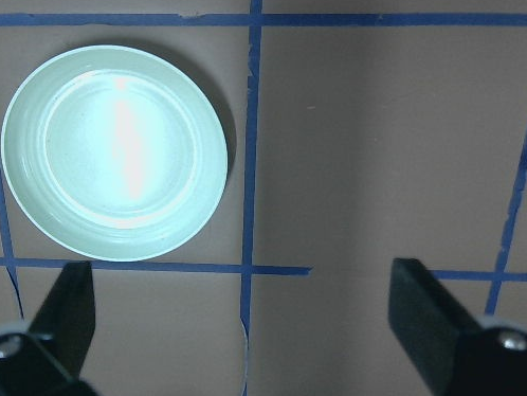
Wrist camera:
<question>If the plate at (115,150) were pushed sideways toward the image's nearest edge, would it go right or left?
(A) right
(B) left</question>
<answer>B</answer>
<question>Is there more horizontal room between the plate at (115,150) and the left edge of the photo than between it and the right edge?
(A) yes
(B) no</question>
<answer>B</answer>
